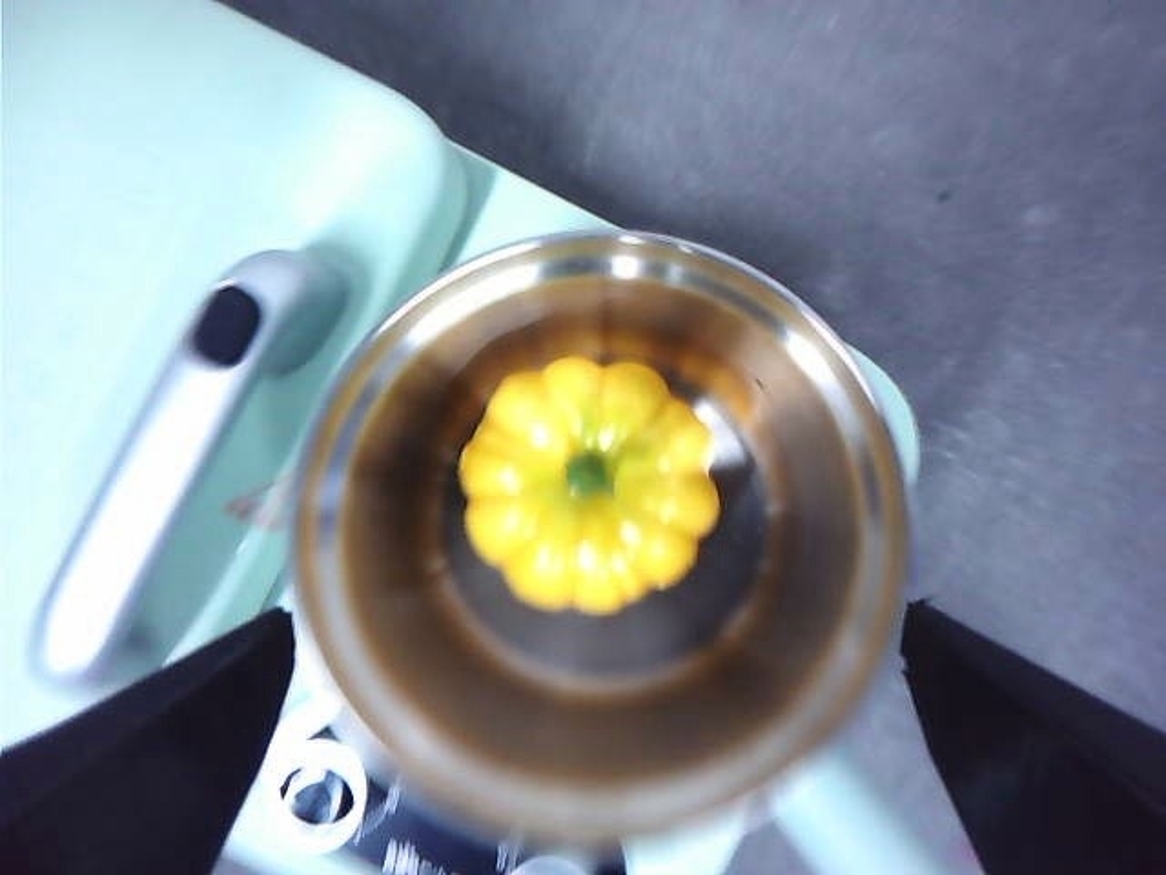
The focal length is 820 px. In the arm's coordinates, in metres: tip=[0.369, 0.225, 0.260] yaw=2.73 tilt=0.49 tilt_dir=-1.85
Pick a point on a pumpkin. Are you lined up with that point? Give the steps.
Pumpkin: pixel (587, 482)
Going straight down, the gripper lands at: (624, 583)
Error right in the image ~ -0.010 m
Error up in the image ~ 0.028 m
Image right, in the arm's axes = (cos(yaw), sin(yaw)) = (cos(2.73), sin(2.73)) = (-0.916, 0.400)
Image up, in the arm's axes = (-sin(yaw), cos(yaw)) = (-0.400, -0.916)
Move = error right * image right + error up * image up = -0.010 * (-0.916, 0.400) + 0.028 * (-0.400, -0.916) = (-0.002, -0.030) m
Goal = tip + move = (0.369, 0.225) + (-0.002, -0.030) = (0.367, 0.195) m
Length of the move = sqrt((-0.002)**2 + (-0.030)**2) = 0.030 m
Lined up (within 0.02 m)? 0.030 >= 0.02, so no
